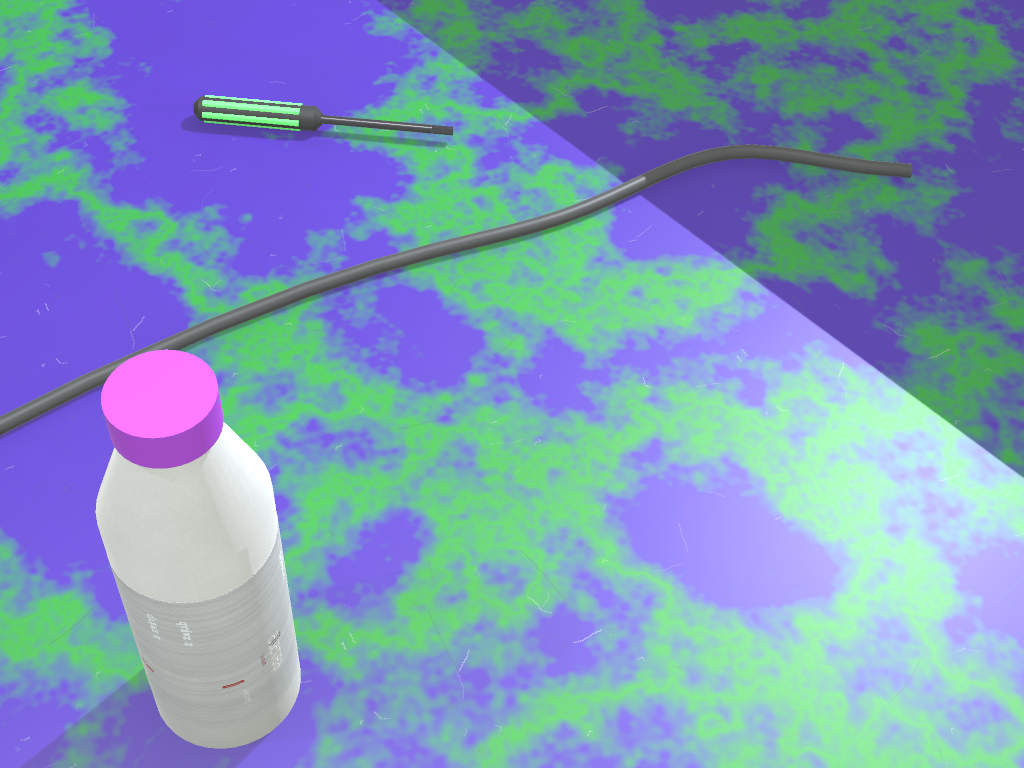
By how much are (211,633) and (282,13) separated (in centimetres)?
41.9

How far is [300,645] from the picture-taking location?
0.496 metres

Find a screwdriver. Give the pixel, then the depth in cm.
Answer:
(290, 116), 66.5 cm

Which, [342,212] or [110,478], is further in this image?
[342,212]

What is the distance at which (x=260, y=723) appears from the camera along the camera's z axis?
1.528 ft

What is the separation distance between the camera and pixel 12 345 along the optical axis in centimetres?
58.0

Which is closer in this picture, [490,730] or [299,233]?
[490,730]

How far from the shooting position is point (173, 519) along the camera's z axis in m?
0.378

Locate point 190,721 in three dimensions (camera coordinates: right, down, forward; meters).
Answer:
(-0.105, 0.110, 0.457)

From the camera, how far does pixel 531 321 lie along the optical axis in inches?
23.65

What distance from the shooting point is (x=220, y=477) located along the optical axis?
380mm

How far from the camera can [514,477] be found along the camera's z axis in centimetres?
54.7

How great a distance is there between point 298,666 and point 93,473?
124 millimetres

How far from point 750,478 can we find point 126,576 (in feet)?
0.840

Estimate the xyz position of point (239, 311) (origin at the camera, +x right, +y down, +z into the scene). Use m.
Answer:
(-0.114, -0.030, 0.588)

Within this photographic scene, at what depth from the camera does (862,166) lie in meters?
0.666

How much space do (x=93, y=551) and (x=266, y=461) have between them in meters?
0.073
